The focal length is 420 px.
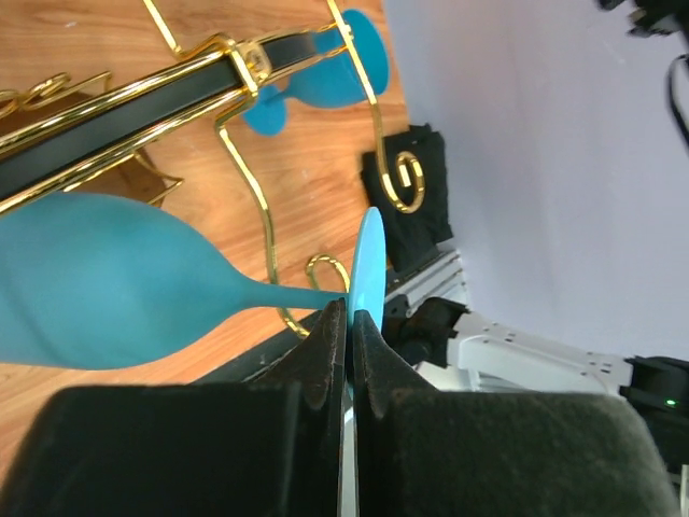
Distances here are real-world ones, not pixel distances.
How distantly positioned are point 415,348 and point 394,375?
1.547 ft

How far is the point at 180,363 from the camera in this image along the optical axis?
1.387 ft

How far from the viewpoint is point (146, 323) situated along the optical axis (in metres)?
0.153

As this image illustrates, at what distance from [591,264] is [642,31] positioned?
48.2cm

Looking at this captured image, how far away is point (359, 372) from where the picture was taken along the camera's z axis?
0.089 meters

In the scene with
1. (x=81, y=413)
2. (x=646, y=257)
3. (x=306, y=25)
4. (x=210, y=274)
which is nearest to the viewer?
(x=81, y=413)

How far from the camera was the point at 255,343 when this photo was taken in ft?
1.610

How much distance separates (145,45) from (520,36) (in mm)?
556

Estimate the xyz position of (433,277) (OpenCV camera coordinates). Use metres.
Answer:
(0.153, 0.028, 0.784)

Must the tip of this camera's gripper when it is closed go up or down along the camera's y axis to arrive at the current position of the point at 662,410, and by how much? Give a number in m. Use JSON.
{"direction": "down", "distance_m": 0.124}

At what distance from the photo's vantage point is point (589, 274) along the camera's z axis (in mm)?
707

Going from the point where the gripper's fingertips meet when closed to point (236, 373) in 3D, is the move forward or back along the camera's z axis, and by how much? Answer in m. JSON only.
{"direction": "forward", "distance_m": 0.323}

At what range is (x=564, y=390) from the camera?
1.500 ft

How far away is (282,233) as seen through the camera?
53.2cm

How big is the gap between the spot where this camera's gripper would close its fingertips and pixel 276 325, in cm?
38.2

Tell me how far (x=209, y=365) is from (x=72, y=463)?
44.7 cm

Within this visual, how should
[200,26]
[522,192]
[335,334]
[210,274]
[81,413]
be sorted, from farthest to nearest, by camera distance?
[522,192], [200,26], [210,274], [335,334], [81,413]

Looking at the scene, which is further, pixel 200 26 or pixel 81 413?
pixel 200 26

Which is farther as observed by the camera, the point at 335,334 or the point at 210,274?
the point at 210,274

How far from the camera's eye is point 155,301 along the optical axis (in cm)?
15.4

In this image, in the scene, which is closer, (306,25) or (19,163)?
(19,163)

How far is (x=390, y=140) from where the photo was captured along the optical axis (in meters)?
0.695

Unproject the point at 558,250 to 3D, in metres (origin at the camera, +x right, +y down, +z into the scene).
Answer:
(0.360, -0.021, 0.727)

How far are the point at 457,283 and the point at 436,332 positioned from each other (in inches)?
13.35

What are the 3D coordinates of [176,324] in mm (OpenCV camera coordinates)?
(-65, 23, 157)

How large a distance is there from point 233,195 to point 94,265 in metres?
0.344

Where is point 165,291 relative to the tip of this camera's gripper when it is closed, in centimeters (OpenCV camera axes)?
(-6.8, -0.8, 0.6)
